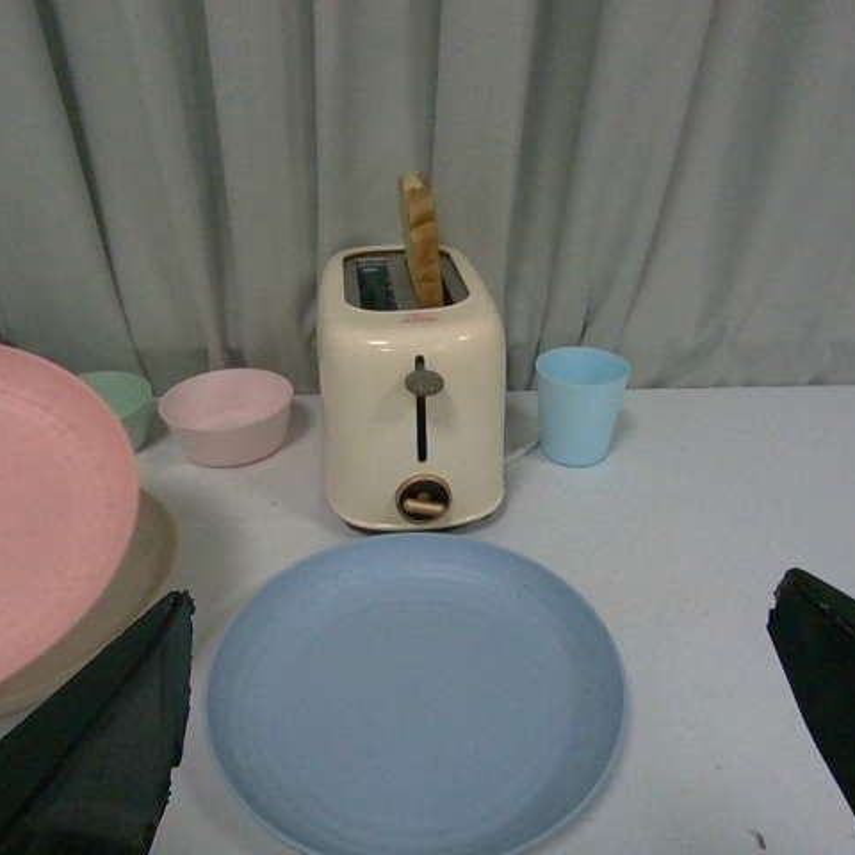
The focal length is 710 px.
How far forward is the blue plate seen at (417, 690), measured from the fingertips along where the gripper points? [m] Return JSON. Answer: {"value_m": 0.196}
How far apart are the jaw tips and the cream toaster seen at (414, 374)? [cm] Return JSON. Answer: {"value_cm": 34.7}
